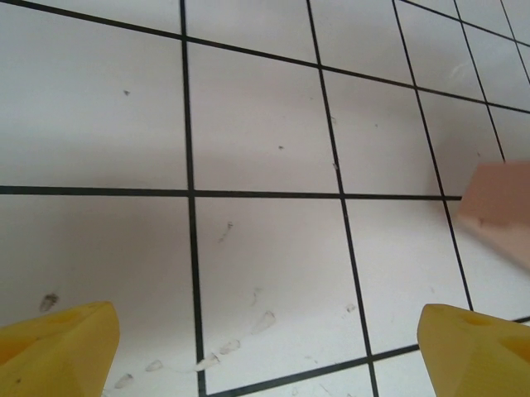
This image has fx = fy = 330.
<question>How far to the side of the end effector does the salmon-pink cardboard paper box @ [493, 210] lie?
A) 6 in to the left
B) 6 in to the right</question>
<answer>B</answer>
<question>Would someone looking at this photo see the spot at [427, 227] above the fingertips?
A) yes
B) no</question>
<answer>A</answer>
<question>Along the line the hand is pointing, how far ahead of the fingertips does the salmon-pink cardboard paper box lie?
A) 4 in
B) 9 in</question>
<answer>A</answer>
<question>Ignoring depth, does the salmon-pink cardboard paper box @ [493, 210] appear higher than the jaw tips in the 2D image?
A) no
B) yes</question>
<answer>B</answer>
